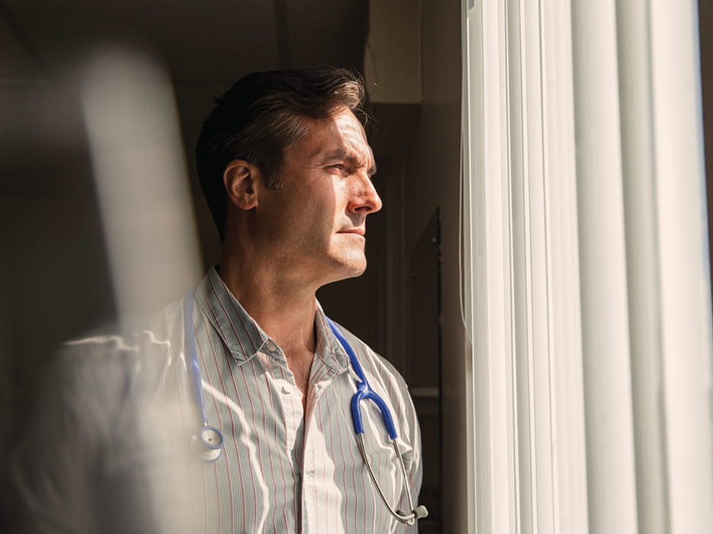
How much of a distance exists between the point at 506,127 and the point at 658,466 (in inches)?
15.2

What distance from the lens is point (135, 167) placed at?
7.41 feet

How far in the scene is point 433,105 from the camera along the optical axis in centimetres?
131

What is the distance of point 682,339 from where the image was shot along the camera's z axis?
0.34 m

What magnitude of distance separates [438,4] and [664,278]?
41.0 inches

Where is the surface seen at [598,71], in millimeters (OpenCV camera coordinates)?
(147, -119, 397)

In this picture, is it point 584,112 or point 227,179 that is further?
point 227,179

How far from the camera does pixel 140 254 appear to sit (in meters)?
2.15

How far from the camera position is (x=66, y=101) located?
7.39 ft

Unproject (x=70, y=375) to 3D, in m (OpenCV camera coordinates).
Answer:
(-0.38, 0.14, 0.85)

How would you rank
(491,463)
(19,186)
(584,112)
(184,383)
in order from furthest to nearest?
1. (19,186)
2. (184,383)
3. (491,463)
4. (584,112)

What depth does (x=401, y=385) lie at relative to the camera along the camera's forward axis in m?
1.11

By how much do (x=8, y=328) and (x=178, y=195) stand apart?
28.8 inches

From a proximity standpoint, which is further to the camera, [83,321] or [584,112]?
[83,321]

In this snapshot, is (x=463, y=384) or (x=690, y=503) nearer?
(x=690, y=503)

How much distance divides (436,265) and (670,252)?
0.90 m

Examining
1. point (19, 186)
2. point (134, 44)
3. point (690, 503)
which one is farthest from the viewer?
point (19, 186)

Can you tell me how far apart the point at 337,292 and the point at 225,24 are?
2.94ft

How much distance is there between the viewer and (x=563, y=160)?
0.45 m

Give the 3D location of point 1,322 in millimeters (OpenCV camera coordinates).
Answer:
(-1214, 191, 2187)

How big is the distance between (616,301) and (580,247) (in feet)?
0.14

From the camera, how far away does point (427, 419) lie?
1.39 m

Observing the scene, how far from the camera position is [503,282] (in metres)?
0.66
